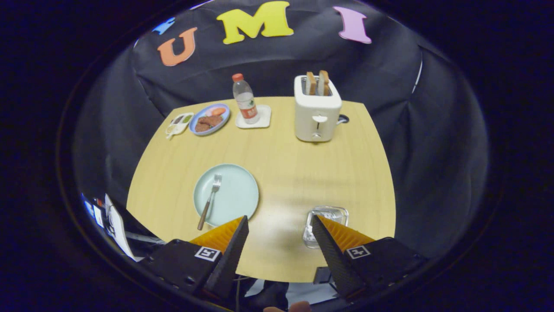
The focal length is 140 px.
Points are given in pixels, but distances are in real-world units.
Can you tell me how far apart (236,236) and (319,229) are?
0.078 m

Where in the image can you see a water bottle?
(245, 100)

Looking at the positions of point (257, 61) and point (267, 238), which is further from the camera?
point (257, 61)

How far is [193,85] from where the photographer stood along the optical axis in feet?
1.996

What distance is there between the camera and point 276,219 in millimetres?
321

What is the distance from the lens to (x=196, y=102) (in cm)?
73.0

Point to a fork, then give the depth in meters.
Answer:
(210, 200), 0.343 meters

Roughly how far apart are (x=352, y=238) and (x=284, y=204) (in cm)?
27.4

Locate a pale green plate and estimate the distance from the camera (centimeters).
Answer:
[236,190], 37.0 centimeters

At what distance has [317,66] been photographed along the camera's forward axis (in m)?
0.509

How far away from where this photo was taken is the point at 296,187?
14.60 inches

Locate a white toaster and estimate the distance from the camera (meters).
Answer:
(316,112), 0.328 meters

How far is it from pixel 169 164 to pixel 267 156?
0.419 metres

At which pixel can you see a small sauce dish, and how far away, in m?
(179,123), 0.554 m

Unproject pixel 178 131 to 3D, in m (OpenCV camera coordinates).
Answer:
(-0.496, -0.153, 0.523)

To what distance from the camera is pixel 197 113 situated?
21.66 inches

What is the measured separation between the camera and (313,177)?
385mm

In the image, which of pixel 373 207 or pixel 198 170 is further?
pixel 198 170

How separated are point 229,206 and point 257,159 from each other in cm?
18.4

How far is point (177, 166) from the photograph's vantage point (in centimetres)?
43.4

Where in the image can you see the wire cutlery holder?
(327, 214)

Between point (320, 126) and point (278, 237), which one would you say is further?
point (320, 126)

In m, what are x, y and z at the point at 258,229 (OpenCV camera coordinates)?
(-0.057, 0.205, 0.308)
